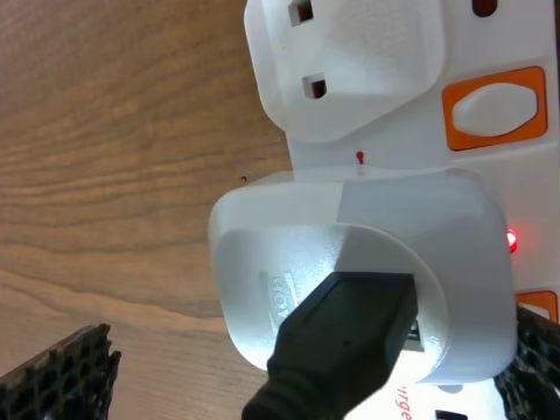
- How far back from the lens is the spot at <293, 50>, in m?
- Around 0.09 meters.
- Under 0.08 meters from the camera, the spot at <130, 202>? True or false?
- False.
